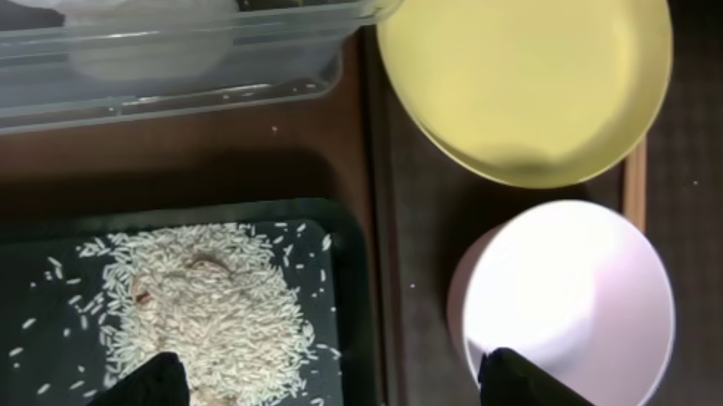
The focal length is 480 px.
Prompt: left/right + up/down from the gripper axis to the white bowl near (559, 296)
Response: 13.8 cm right and 10.1 cm down

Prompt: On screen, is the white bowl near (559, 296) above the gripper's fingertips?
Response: yes

